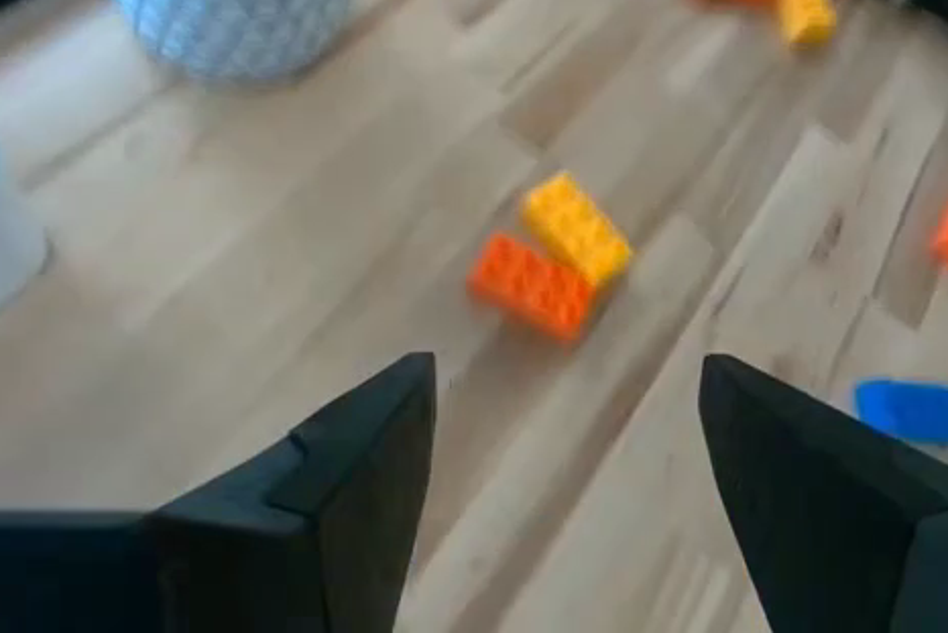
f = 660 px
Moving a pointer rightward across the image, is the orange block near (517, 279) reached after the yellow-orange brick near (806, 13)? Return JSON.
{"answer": "no"}

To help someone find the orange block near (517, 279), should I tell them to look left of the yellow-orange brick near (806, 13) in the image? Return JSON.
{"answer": "yes"}

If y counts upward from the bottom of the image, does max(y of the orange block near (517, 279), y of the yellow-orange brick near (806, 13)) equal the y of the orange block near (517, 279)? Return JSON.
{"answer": "no"}

